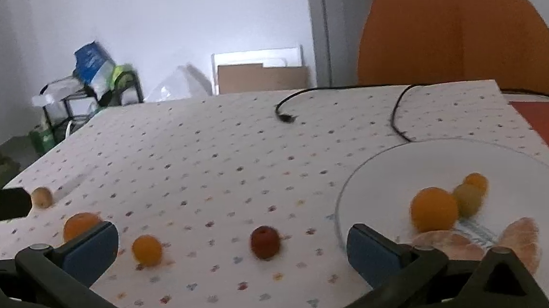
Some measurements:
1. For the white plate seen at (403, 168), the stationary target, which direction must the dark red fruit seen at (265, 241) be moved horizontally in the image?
Right.
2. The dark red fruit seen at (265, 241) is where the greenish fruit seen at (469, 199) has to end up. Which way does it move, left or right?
Left.
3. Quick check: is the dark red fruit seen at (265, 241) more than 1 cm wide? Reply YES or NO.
YES.
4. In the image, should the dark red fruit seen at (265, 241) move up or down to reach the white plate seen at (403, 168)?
Up.
